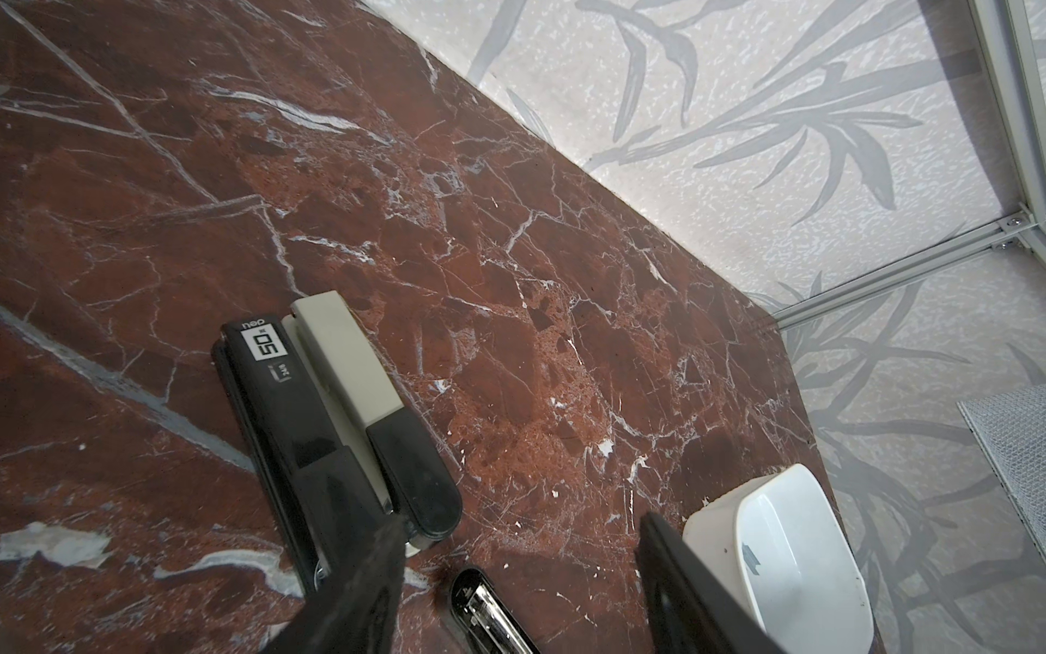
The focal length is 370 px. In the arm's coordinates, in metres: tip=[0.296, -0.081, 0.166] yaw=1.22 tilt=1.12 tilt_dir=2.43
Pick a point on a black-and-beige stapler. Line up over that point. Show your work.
Black-and-beige stapler: pixel (343, 450)
Spot straight below the gripper: (350, 551)
Offset right in the picture ≈ -0.025 m
Offset up in the picture ≈ 0.037 m
Picture right, in the arm's axes = (cos(yaw), sin(yaw)) = (cos(1.22), sin(1.22)) = (0.344, 0.939)
Picture up, in the arm's axes = (-sin(yaw), cos(yaw)) = (-0.939, 0.344)
Move = offset right × picture right + offset up × picture up = -0.025 × (0.344, 0.939) + 0.037 × (-0.939, 0.344) = (-0.043, -0.011) m
Target = tip + move = (0.296, -0.081) + (-0.043, -0.011) = (0.253, -0.092) m
Distance to move = √((-0.043)² + (-0.011)²) = 0.044 m
Lined up to begin with (within 0.02 m)? 0.044 ≥ 0.02, so no
